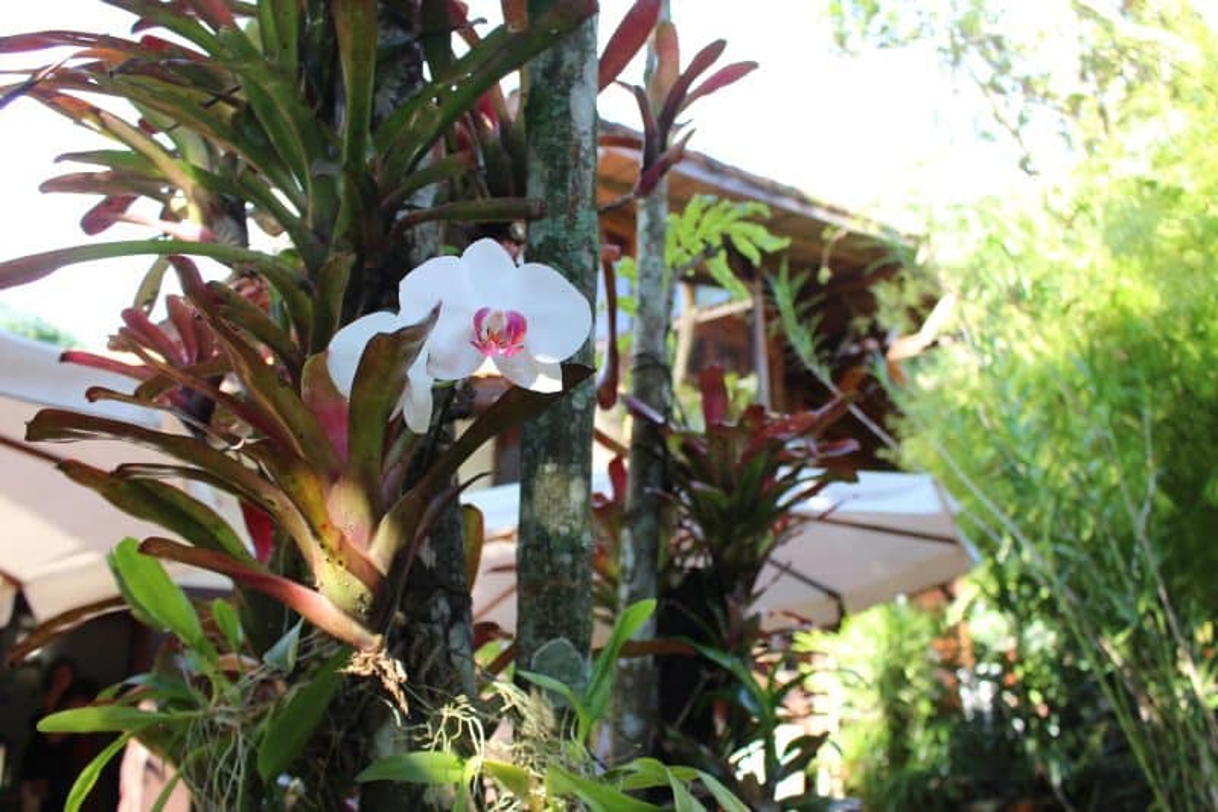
Looking through the camera, the bromeliad plant at (726, 572) is about 1.70 m away.
Between the tree trunk at (440, 553) and the bromeliad plant at (726, 572), the distance is 0.59 m.
Lengthwise, the bromeliad plant at (726, 572) comes in at around 0.42 m.
